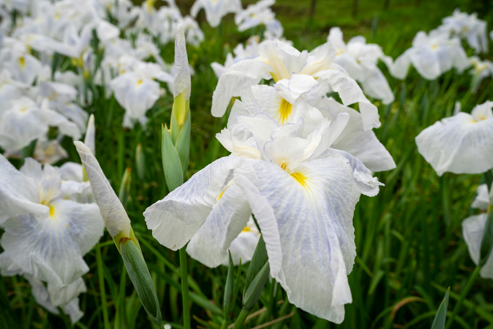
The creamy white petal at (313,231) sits 24.9 cm from the camera.
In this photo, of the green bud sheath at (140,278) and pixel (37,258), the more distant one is pixel (37,258).
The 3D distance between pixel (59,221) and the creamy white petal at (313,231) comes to 24.7 cm.
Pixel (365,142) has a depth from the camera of 36.6 cm.
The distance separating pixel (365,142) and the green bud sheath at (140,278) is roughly 20.8 cm.
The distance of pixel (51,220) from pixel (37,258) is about 3.5 cm.
